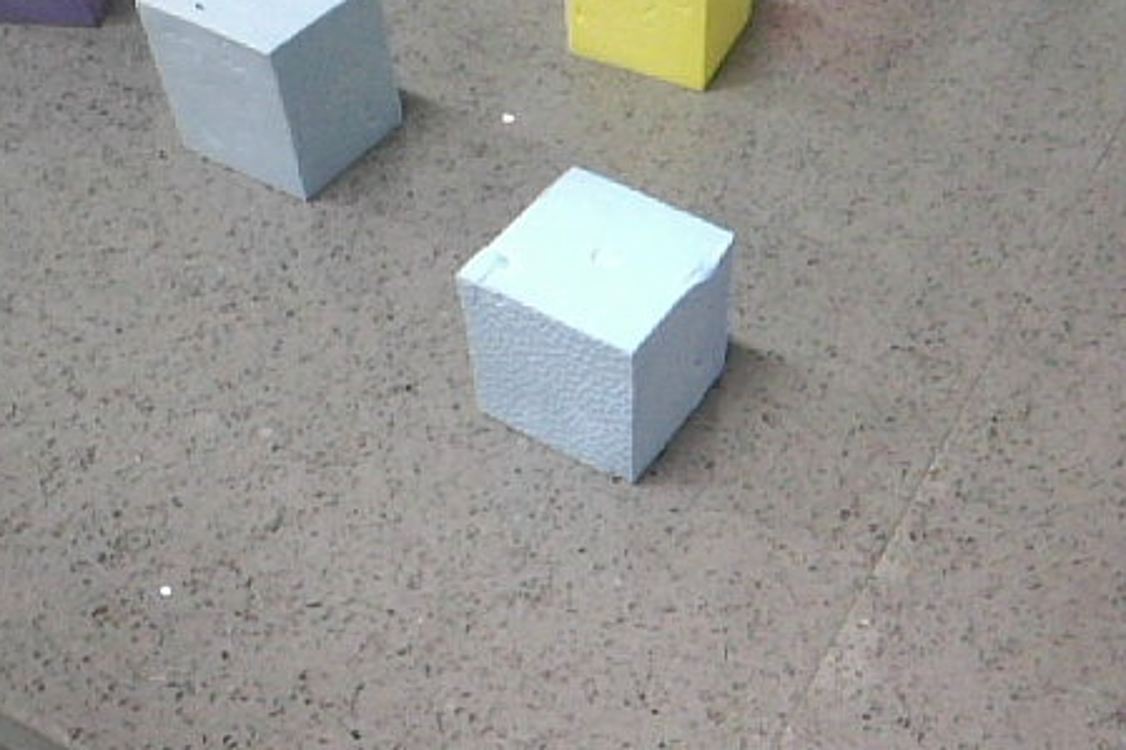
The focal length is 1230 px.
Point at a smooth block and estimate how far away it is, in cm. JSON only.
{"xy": [673, 36], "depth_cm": 50.1}
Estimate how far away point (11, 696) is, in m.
0.34
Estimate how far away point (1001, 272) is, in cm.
46.4
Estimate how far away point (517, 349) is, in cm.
37.0
